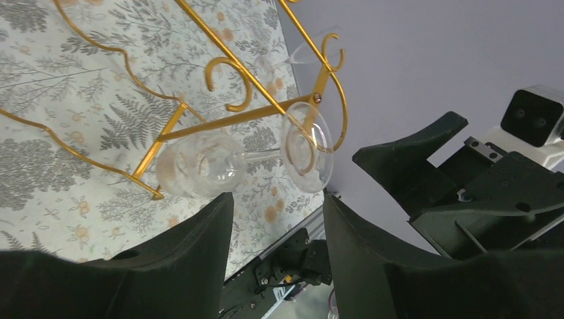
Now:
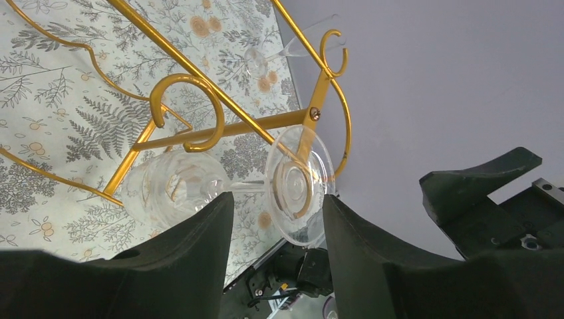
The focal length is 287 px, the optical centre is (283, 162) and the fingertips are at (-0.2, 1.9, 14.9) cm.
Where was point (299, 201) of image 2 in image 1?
[306, 161]
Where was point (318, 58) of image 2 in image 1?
[319, 54]
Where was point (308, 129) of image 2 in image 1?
[312, 106]
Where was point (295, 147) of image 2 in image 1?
[302, 120]
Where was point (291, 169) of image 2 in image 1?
[298, 136]
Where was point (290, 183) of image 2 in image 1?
[298, 147]
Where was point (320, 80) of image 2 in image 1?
[322, 72]
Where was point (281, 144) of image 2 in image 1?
[291, 116]
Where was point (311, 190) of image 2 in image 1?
[314, 154]
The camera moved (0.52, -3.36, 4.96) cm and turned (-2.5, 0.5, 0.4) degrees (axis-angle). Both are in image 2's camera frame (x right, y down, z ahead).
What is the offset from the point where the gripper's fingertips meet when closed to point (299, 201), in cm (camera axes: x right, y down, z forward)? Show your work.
In image 1: (306, 161)
Lens distortion: small
Corrected for the turn = (306, 161) rotated by (2.5, -0.5, -0.4) degrees = (303, 148)
Disparity in y = 148 - 201 = -53 px
Pixels from centre = 148 - 162 = -14 px
Depth = (focal length * move down - pixels from centre * move ahead) / disparity = (287 * (-3.36) - (-14) * 4.96) / (-53) = (-964.32 - (-69.44)) / (-53) = -894.88 / (-53) = 16.9 cm
Right of the camera = (x - centre x) * depth / focal length = (299 - 283) * 16.9 / 287 = 0.9 cm
Down from the camera = (y - centre y) * depth / focal length = (201 - 162) * 16.9 / 287 = 2.3 cm
From the fingertips = (right, down, depth) - fingertips = (0.9, 2.3, 16.9) - (-0.2, 1.9, 14.9) = (1.1, 0.4, 2.0) cm
Between the fingers? maybe
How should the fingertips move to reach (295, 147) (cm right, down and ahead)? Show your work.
In image 1: (302, 120)
Lens distortion: small
Corrected for the turn = (302, 120) rotated by (2.5, -0.5, -0.4) degrees = (299, 107)
Disparity in y = 107 - 147 = -40 px
Pixels from centre = 107 - 162 = -55 px
Depth = (focal length * move down - pixels from centre * move ahead) / disparity = (287 * (-3.36) - (-55) * 4.96) / (-40) = (-964.32 - (-272.8)) / (-40) = -691.52 / (-40) = 17.3 cm
Right of the camera = (x - centre x) * depth / focal length = (295 - 283) * 17.3 / 287 = 0.7 cm
Down from the camera = (y - centre y) * depth / focal length = (147 - 162) * 17.3 / 287 = -0.9 cm
From the fingertips = (right, down, depth) - fingertips = (0.7, -0.9, 17.3) - (-0.2, 1.9, 14.9) = (0.9, -2.8, 2.4) cm
Between the fingers? no
